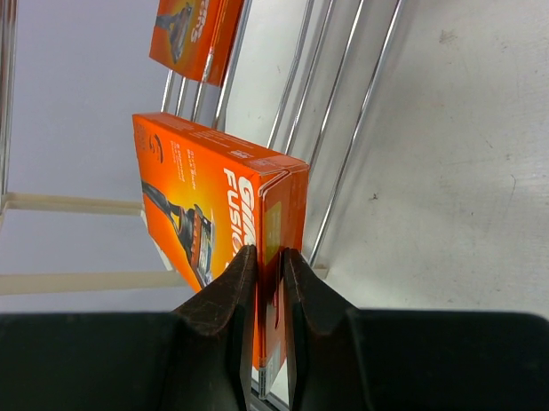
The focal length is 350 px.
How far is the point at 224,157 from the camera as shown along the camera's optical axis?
146mm

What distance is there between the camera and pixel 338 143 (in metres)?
0.444

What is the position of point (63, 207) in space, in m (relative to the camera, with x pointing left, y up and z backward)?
(0.257, -0.002, -0.421)

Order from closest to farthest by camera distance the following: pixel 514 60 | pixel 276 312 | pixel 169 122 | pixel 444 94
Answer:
1. pixel 276 312
2. pixel 169 122
3. pixel 514 60
4. pixel 444 94

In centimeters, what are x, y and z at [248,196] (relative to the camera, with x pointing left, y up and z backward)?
(1.0, 0.3, -13.5)

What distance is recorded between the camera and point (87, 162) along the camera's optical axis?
628 millimetres

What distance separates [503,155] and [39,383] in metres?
0.331

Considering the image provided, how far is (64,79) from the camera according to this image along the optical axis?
60.9cm

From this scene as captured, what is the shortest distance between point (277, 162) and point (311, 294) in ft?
0.207

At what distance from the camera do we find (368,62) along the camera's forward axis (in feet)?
1.355

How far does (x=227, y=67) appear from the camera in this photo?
0.283m

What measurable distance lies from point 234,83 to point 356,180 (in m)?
0.411

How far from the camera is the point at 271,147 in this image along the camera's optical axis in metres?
0.562

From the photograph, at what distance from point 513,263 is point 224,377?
286 mm

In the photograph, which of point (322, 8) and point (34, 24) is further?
point (34, 24)

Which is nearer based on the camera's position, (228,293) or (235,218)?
(228,293)

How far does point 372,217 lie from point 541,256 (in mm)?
163

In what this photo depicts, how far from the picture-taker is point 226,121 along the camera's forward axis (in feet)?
2.392

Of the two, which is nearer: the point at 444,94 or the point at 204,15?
the point at 204,15

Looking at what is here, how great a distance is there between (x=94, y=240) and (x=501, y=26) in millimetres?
655

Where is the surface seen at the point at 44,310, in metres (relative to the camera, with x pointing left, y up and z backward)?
(0.393, -0.179, -0.589)

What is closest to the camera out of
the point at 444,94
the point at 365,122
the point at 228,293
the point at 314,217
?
the point at 228,293

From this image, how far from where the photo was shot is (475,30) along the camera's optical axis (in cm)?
31.0
